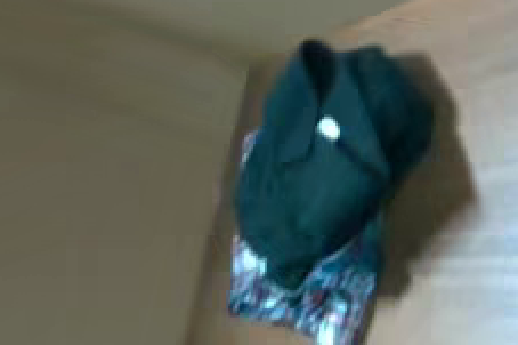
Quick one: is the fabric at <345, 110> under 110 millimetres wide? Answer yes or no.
no

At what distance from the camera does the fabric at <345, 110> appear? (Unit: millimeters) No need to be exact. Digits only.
621

